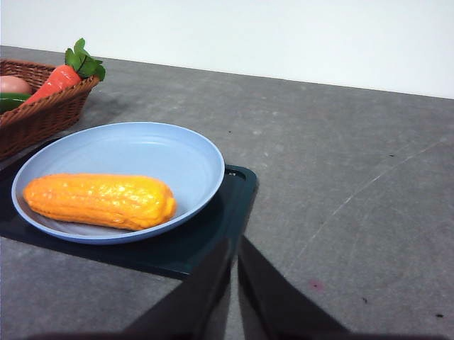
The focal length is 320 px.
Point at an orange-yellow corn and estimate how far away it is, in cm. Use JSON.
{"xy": [98, 200], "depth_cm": 26.3}
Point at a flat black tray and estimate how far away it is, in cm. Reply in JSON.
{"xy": [213, 234], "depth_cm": 29.1}
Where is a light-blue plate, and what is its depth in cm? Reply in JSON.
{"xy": [159, 152], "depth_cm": 39.0}
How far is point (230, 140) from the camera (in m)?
0.449
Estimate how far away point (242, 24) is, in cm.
65.4
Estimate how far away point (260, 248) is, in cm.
28.2
